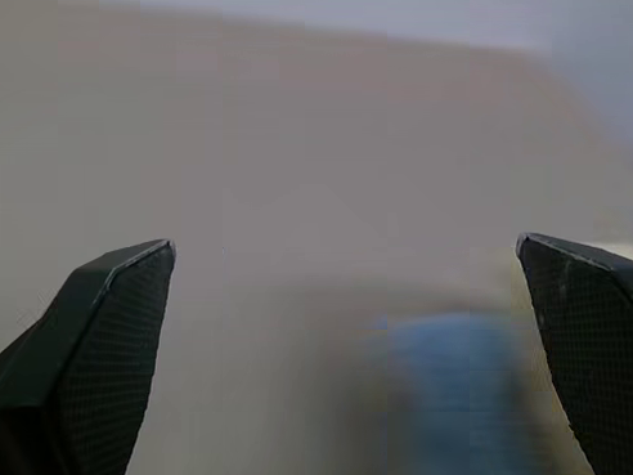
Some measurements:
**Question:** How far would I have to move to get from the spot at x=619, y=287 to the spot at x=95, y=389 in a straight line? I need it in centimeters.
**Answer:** 7.3 cm

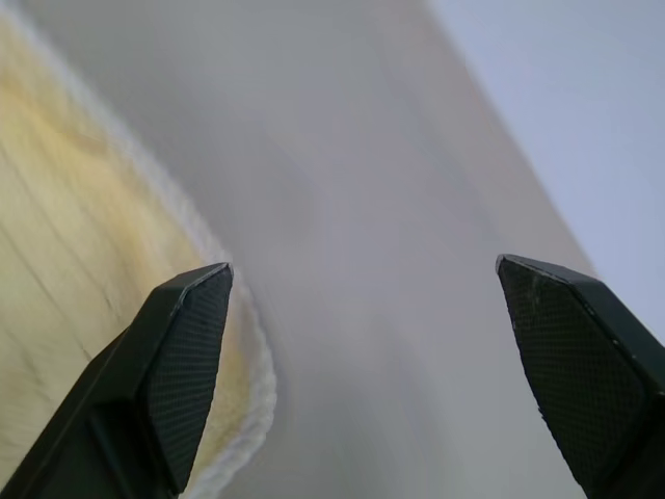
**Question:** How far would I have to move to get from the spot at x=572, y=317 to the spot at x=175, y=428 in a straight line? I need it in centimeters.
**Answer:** 7.2 cm

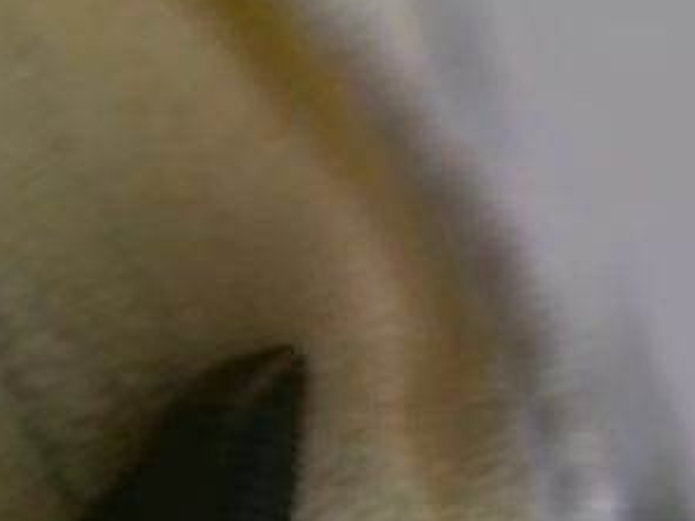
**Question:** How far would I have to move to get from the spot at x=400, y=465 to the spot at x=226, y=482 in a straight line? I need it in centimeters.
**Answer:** 3.7 cm

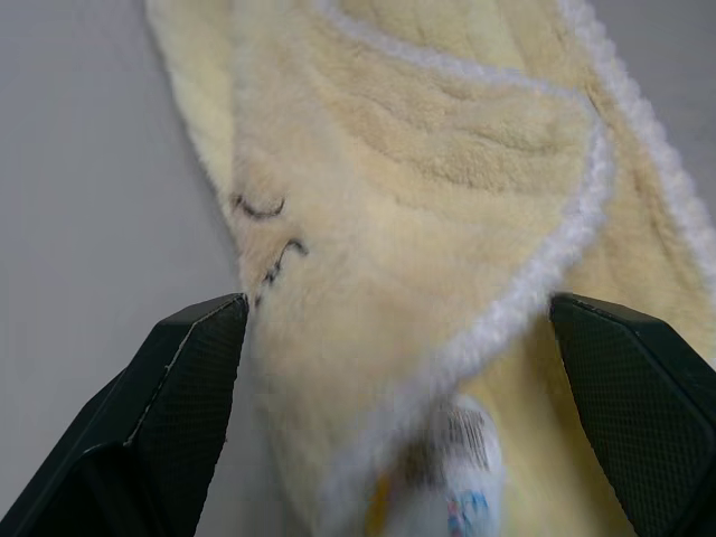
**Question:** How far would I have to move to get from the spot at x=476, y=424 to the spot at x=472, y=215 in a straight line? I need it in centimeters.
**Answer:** 4.6 cm

